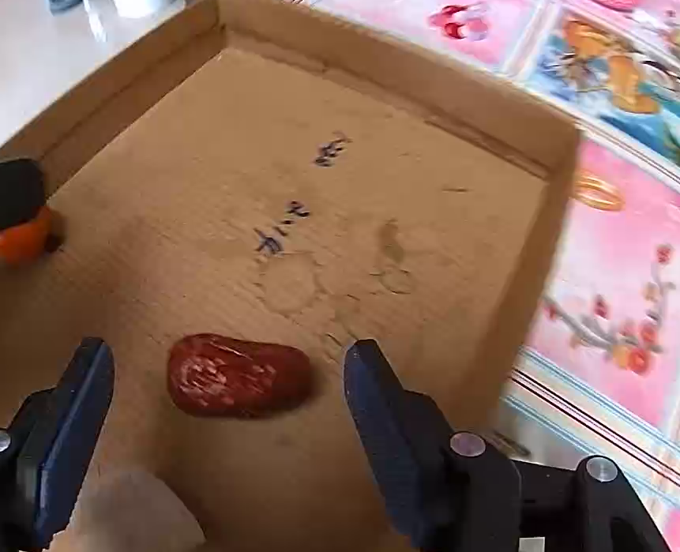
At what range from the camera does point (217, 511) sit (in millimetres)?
138

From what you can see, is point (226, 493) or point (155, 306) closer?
point (226, 493)

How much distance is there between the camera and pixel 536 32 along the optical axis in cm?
28.1

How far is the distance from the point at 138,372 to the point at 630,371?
0.629 ft

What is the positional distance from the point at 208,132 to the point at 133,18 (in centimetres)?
178.9

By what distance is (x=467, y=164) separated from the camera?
0.703ft

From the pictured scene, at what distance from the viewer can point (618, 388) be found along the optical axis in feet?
0.553

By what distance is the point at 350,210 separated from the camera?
197mm

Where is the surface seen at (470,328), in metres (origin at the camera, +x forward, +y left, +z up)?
(0.176, -0.049, -0.020)

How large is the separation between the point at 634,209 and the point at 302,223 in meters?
0.167

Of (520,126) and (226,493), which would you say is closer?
(226,493)

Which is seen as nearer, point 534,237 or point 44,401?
point 44,401

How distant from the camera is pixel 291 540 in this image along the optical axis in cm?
13.5

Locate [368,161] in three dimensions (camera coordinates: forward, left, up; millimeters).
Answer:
(211, -13, 50)

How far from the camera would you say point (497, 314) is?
178 millimetres

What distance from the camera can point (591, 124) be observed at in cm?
23.8

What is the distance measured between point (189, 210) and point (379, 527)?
143 millimetres

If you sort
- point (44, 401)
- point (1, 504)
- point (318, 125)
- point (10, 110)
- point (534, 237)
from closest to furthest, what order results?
point (1, 504) → point (44, 401) → point (534, 237) → point (318, 125) → point (10, 110)

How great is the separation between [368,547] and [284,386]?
60 mm

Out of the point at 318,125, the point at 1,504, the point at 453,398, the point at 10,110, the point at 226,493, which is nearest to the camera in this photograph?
the point at 1,504

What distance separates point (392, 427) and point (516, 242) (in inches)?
5.17

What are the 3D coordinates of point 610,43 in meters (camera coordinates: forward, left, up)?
(0.286, -0.208, 0.156)

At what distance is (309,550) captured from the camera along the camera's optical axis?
13.5 centimetres
